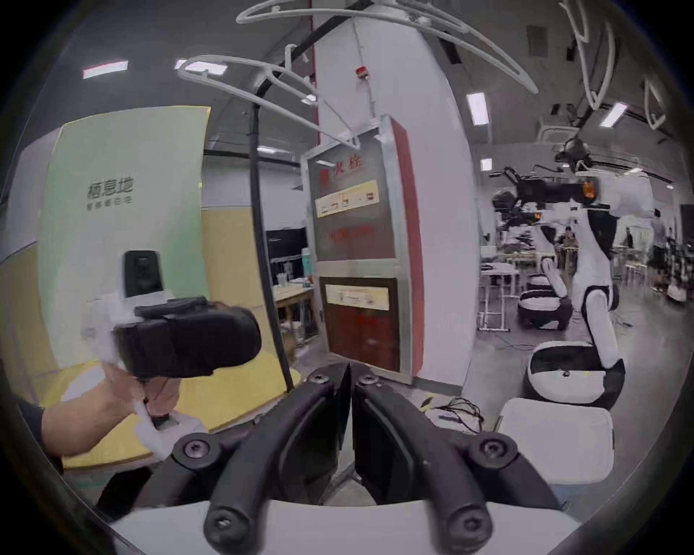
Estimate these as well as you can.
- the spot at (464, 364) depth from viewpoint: 1082 mm
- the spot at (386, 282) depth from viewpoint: 1034 mm
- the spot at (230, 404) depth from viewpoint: 388 mm
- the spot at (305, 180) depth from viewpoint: 1263 mm
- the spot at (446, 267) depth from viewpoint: 1048 mm
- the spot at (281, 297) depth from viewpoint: 1590 mm
